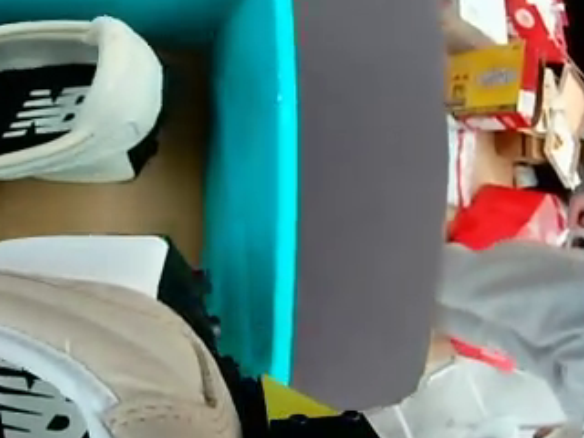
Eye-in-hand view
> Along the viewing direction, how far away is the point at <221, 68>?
0.216 m
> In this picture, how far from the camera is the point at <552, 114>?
1.258 m
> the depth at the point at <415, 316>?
0.369 m
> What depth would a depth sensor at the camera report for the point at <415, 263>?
0.359 m
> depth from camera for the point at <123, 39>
0.129 m
